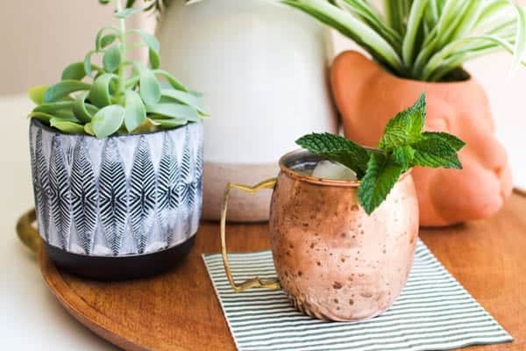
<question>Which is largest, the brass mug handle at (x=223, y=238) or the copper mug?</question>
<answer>The copper mug</answer>
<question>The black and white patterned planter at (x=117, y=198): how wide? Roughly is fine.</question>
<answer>~0.11 m</answer>
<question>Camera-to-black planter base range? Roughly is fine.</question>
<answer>~0.73 m</answer>
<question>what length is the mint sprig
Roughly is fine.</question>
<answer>~0.10 m</answer>
